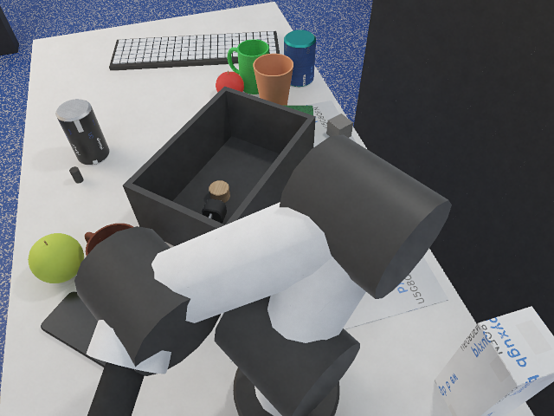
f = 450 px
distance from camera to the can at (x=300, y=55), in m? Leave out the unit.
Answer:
1.010
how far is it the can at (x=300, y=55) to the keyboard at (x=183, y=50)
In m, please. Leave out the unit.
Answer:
0.337
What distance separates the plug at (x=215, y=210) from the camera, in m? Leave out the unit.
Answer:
0.779
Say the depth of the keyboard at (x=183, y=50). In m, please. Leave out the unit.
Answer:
1.157
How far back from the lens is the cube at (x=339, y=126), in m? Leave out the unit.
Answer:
0.924
